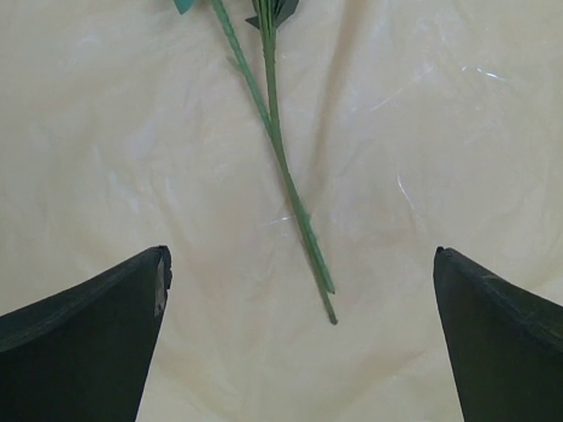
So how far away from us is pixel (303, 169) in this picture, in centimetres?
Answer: 35.1 cm.
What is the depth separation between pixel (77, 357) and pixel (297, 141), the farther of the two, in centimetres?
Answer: 25.0 cm.
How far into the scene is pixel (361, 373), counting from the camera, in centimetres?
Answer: 37.5 cm.
